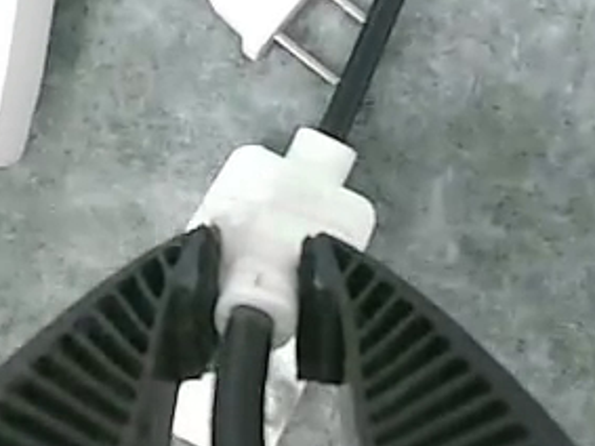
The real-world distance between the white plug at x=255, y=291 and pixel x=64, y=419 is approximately 0.037 metres.
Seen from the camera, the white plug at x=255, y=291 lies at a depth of 0.128 metres.
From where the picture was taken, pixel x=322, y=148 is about 0.162 metres away.
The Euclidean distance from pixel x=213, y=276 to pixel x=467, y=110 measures 0.074 metres.
